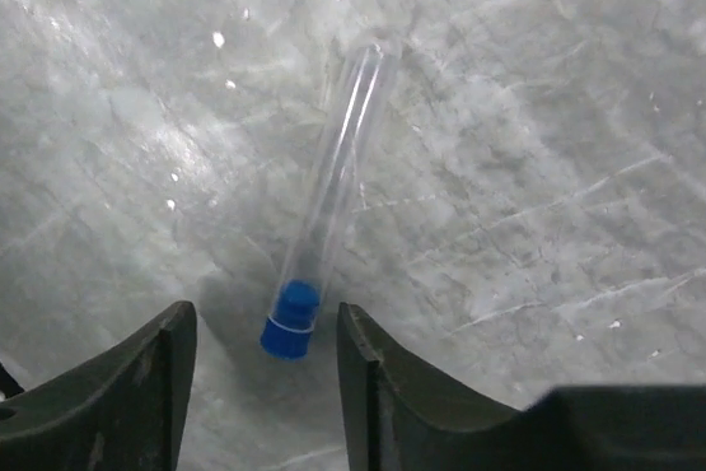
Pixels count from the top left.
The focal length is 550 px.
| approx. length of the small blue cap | 1 inch |
